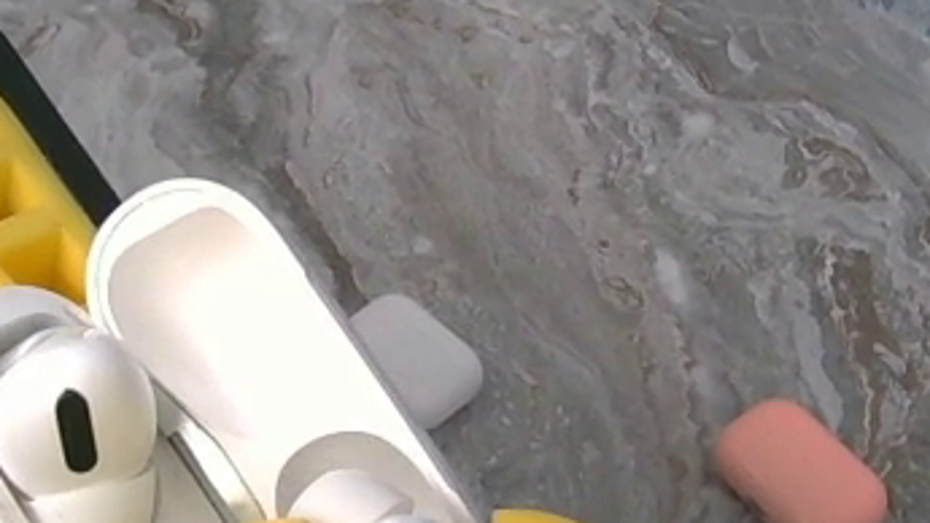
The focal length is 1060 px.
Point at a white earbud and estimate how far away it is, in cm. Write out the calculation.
Position in the image: (63, 405)
Endpoints: (12, 485), (153, 396)
Span in pixels = √((153 − 12)² + (485 − 396)²) = 167 px
Actual span ≈ 1.5 cm
Depth = focal length × actual span ÷ span in pixels = 1060 × 1.5 ÷ 167 = 9.5 cm
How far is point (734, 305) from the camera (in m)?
0.47
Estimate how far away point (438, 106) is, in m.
0.56
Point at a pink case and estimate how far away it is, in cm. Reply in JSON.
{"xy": [783, 459], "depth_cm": 39.0}
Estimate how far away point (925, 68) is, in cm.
59.6
